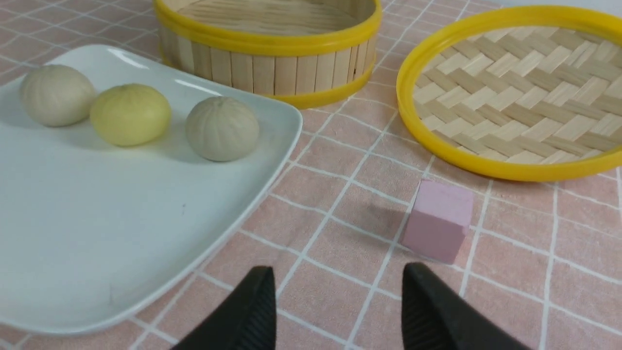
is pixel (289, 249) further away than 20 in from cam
no

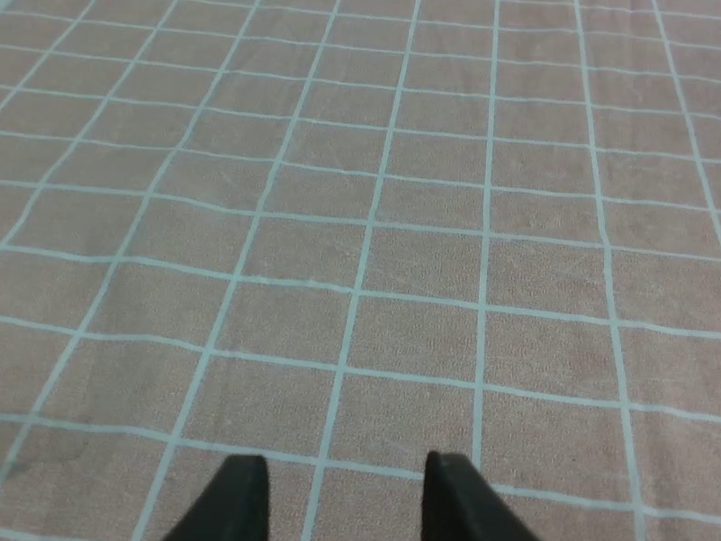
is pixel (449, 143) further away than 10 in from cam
yes

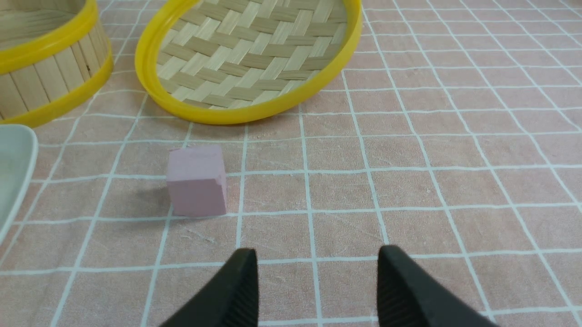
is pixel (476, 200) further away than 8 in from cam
yes

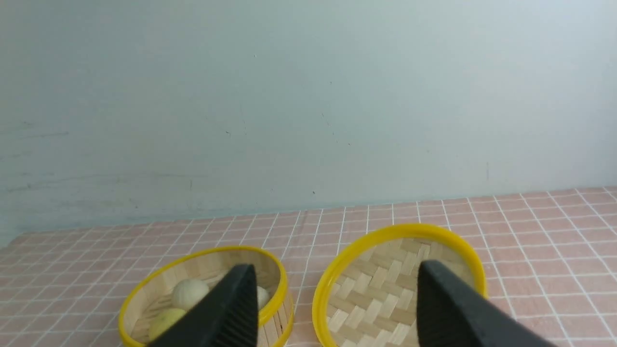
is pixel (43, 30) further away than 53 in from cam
no

